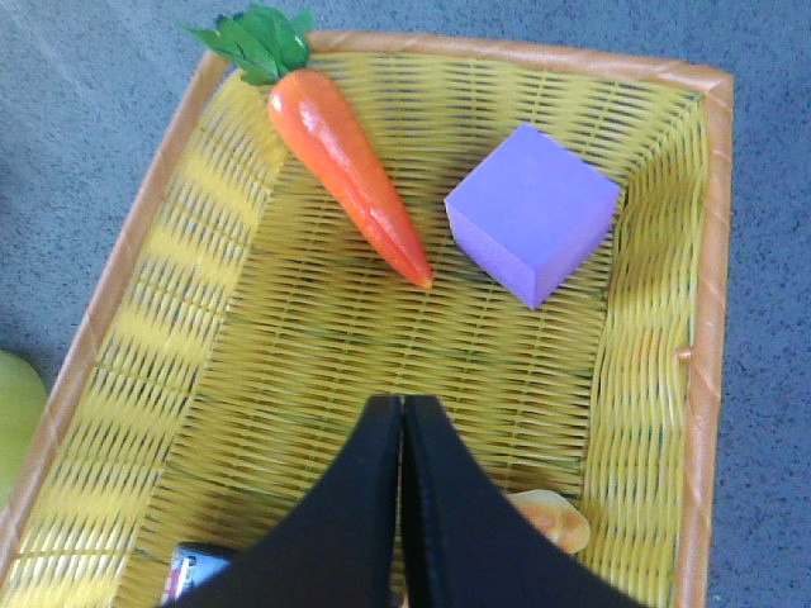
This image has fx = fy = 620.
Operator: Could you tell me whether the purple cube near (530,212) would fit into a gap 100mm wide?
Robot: yes
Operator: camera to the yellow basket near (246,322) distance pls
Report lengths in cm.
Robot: around 36.8cm
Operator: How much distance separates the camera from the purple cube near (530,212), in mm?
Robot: around 300mm
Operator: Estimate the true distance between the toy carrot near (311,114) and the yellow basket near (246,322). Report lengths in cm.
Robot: around 12.5cm
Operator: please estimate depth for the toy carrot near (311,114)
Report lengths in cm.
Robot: around 33.7cm
